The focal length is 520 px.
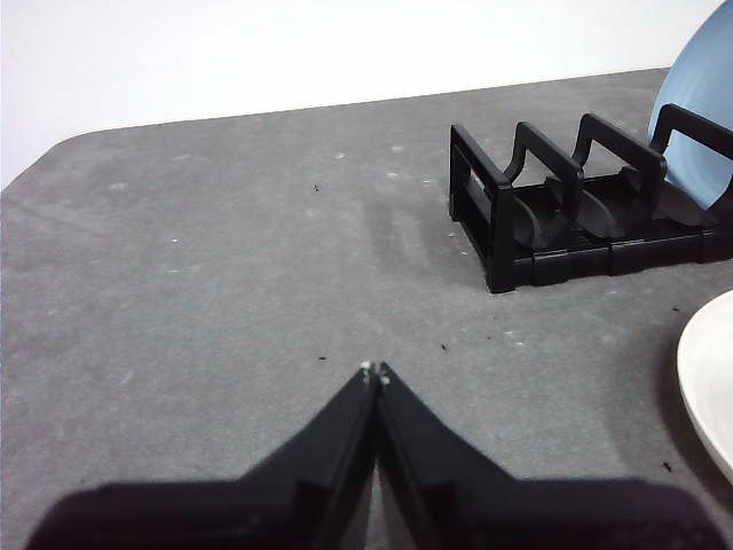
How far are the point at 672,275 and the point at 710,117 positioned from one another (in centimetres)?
15.4

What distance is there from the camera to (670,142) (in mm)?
421

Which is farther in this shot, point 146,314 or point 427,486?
point 146,314

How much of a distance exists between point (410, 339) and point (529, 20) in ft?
1.912

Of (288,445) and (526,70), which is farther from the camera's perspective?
(526,70)

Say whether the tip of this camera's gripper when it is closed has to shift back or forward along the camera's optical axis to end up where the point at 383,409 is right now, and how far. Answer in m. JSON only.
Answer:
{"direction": "back", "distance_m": 0.027}

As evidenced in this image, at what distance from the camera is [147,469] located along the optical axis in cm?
25.3

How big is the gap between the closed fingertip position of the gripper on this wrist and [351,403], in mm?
28

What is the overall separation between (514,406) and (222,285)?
221mm

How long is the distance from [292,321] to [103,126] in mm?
537

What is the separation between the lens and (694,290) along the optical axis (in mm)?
336

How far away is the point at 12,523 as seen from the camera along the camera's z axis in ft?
0.769

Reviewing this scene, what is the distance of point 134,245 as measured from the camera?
1.434 feet

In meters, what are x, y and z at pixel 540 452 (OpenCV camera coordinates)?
(0.077, 0.083, 0.246)

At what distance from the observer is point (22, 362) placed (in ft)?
1.067

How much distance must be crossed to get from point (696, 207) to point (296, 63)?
1.724ft

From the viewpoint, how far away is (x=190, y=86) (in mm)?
696

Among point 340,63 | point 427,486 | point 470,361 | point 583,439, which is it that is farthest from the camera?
point 340,63

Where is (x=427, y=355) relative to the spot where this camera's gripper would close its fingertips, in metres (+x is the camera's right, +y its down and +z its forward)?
(0.031, 0.020, 0.171)

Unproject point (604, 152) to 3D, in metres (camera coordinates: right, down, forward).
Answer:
(0.231, -0.124, 0.527)

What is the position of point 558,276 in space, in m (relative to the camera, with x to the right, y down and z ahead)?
(0.122, 0.001, 0.349)

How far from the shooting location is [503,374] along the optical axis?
0.945 feet

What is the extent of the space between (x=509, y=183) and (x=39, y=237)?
1.335 ft

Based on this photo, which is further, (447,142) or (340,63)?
(340,63)

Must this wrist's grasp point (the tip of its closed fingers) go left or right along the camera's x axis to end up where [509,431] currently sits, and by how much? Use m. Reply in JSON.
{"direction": "right", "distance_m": 0.066}

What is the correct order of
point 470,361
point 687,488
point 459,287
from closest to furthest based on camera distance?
point 687,488
point 470,361
point 459,287

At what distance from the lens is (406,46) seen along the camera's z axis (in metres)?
0.707
